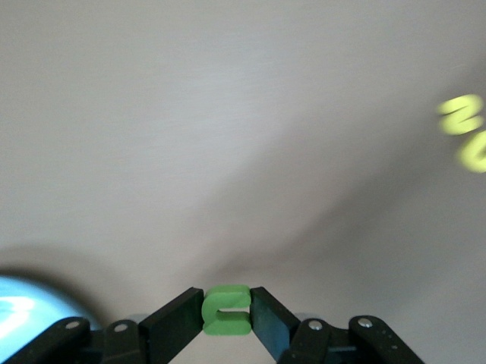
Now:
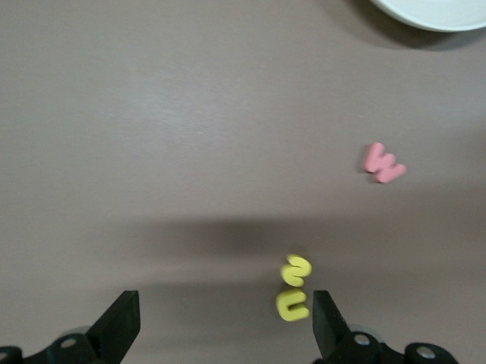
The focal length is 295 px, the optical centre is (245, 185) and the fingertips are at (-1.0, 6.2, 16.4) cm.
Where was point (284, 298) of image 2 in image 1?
[466, 151]
